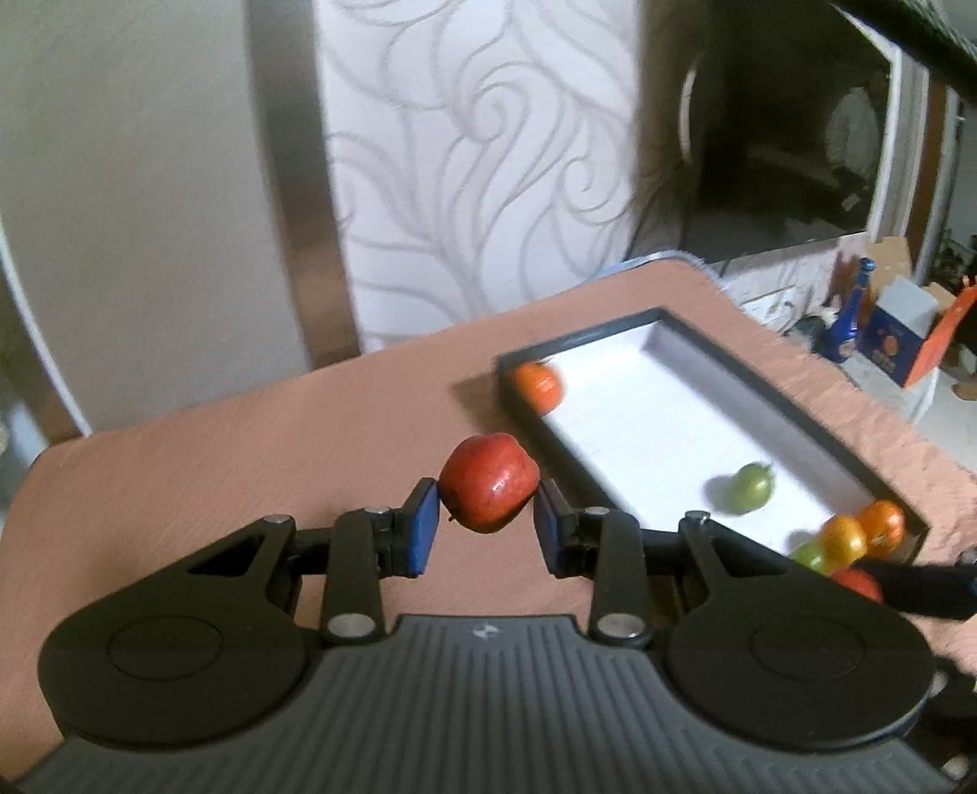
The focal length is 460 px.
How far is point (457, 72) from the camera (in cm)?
39.8
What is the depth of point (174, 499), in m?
0.273
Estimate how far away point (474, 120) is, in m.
0.440
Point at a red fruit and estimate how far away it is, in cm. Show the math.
Pixel: (486, 480)
Endpoints: (454, 519), (518, 442)
Size in the image = √((518 - 454)² + (519 - 442)²) = 100 px
True size ≈ 3.1 cm
Depth = focal length × true size / size in the image = 460 × 3.1 / 100 = 14.3 cm
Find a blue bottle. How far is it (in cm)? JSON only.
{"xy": [836, 342], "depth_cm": 100.0}
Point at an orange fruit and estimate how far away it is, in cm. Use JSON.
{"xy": [842, 539], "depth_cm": 19.9}
